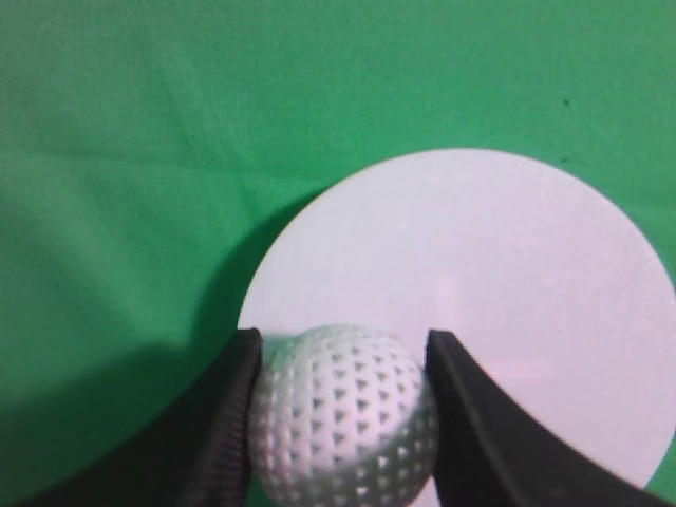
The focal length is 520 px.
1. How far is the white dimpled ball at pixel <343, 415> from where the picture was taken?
around 0.087 meters
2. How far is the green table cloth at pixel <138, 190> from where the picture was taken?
around 0.186 meters
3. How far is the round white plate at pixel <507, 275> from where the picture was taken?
around 0.147 meters
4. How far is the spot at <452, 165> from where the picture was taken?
around 0.150 meters
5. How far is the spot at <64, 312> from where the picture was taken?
around 0.193 meters
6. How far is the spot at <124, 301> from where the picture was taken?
around 0.188 meters
